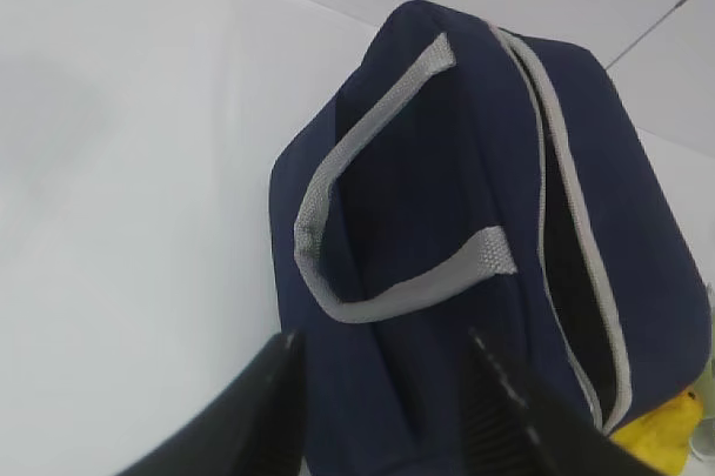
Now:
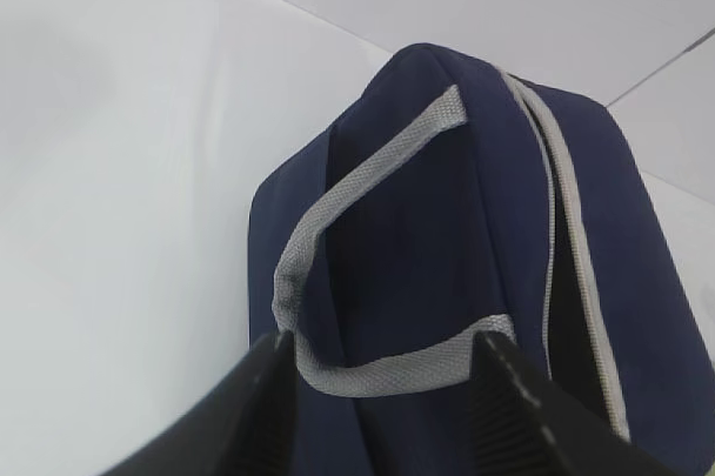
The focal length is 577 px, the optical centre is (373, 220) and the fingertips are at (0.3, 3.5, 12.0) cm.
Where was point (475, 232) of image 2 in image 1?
[469, 159]
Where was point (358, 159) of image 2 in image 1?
[361, 112]
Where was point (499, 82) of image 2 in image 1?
[486, 32]
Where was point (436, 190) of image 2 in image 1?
[433, 129]
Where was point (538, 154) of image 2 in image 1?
[525, 92]
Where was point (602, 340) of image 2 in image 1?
[593, 253]
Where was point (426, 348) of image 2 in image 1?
[432, 269]
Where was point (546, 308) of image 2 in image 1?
[541, 228]
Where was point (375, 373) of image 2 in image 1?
[389, 299]
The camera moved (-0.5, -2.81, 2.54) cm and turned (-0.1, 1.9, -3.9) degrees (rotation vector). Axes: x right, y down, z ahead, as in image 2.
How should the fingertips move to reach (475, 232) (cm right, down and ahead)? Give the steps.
Match in image 1: (469, 159)
Lens distortion: small
With the camera's turn undone = (469, 159) rotated by (0.1, -1.9, 3.9) degrees = (453, 164)
Parallax in y = 164 - 232 = -68 px
Pixels from centre = 164 - 220 = -56 px
Depth = (focal length * move down - pixels from centre * move ahead) / parallax = (577 * (-2.81) - (-56) * 2.54) / (-68) = (-1621.37 - (-142.24)) / (-68) = -1479.13 / (-68) = 21.8 cm
Right of the camera = (x - centre x) * depth / focal length = (475 - 373) * 21.8 / 577 = 3.9 cm
Down from the camera = (y - centre y) * depth / focal length = (232 - 220) * 21.8 / 577 = 0.5 cm
Offset = (right, down, depth) - fingertips = (3.9, 0.5, 21.8) - (0.3, 3.5, 12.0) = (3.6, -3.0, 9.8) cm
Between the fingers? no
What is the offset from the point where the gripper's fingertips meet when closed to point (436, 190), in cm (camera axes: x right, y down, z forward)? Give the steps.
Match in image 1: (433, 129)
Lens distortion: small
With the camera's turn undone = (433, 129) rotated by (0.1, -1.9, 3.9) degrees = (420, 132)
Parallax in y = 132 - 190 = -58 px
Pixels from centre = 132 - 220 = -88 px
Depth = (focal length * move down - pixels from centre * move ahead) / parallax = (577 * (-2.81) - (-88) * 2.54) / (-58) = (-1621.37 - (-223.52)) / (-58) = -1397.85 / (-58) = 24.1 cm
Right of the camera = (x - centre x) * depth / focal length = (436 - 373) * 24.1 / 577 = 2.6 cm
Down from the camera = (y - centre y) * depth / focal length = (190 - 220) * 24.1 / 577 = -1.3 cm
Offset = (right, down, depth) - fingertips = (2.6, -1.3, 24.1) - (0.3, 3.5, 12.0) = (2.3, -4.8, 12.1) cm
Between the fingers? no
